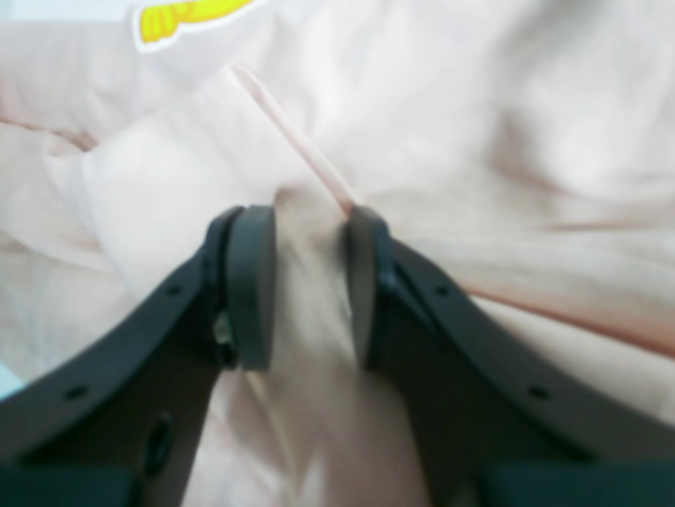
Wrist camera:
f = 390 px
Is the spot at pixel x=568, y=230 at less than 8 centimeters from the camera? No
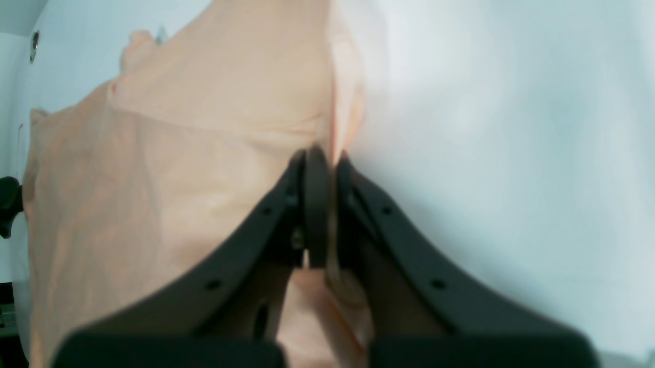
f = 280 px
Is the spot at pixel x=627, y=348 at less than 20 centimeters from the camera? Yes
